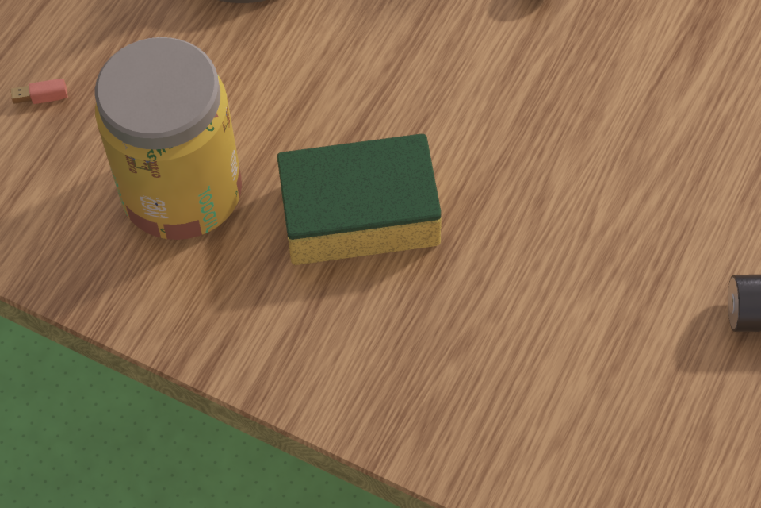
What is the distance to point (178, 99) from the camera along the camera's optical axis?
88.8 cm

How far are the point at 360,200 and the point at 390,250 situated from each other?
1.58 inches

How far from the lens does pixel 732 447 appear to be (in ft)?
2.951

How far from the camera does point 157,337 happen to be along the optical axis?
941 millimetres

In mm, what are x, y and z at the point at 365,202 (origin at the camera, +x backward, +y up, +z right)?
(-941, 30, -9)

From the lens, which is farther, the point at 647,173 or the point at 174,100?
the point at 647,173

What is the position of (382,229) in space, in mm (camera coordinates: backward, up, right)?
(-940, 14, 1)

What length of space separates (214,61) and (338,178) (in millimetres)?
146

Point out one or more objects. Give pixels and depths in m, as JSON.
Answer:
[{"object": "sponge", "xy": [359, 198], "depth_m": 0.942}]

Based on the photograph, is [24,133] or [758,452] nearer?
[758,452]

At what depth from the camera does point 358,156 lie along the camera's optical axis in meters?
0.957

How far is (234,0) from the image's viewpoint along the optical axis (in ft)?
3.465

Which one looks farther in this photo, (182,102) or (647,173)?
(647,173)

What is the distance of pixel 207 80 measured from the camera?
35.19 inches

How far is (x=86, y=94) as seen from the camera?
1.029 m

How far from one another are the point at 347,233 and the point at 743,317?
232 millimetres

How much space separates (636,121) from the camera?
101.0cm

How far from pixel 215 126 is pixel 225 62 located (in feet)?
0.488
